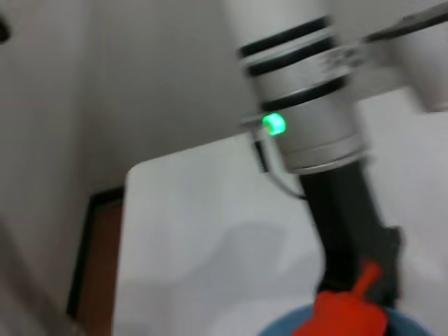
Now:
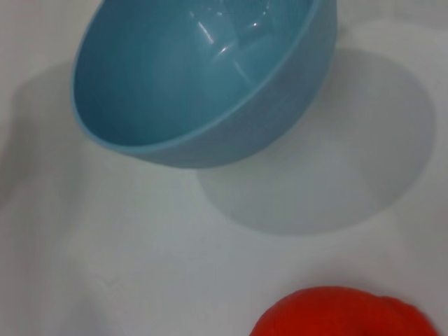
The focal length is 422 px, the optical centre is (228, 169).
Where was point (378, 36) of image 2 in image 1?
[423, 257]
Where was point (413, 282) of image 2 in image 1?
out of view
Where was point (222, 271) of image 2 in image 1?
out of view
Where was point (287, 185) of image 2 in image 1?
out of view
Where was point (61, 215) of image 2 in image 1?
out of view
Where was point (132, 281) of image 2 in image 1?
out of view
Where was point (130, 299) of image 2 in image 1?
out of view
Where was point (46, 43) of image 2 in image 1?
[179, 209]
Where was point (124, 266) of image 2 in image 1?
out of view
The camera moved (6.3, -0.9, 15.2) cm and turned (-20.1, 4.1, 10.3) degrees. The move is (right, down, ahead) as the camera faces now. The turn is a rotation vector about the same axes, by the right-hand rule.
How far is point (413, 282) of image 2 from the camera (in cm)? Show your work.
Match in image 1: out of view, so can't triangulate
Estimated depth: about 20.3 cm
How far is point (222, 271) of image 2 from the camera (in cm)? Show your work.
Match in image 1: out of view, so can't triangulate
Estimated depth: about 23.8 cm
